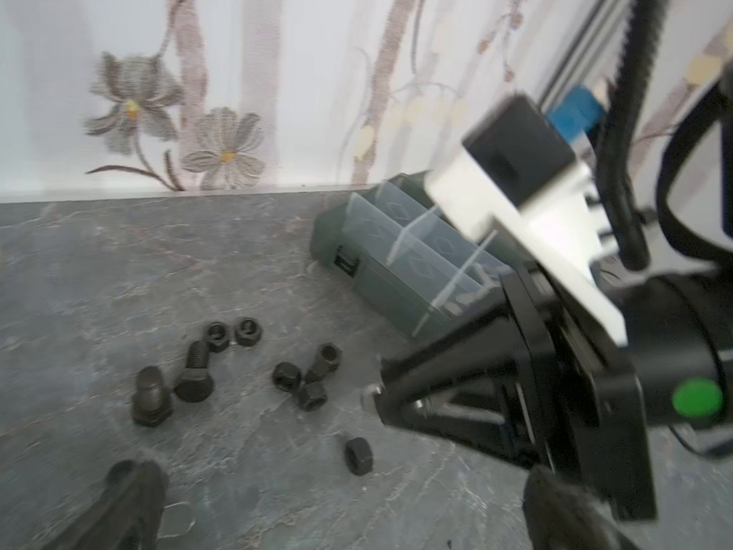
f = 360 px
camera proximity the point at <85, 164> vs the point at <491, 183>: the point at <491, 183>
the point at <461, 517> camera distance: 0.266 m
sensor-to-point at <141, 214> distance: 0.357 m
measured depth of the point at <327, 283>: 0.382 m
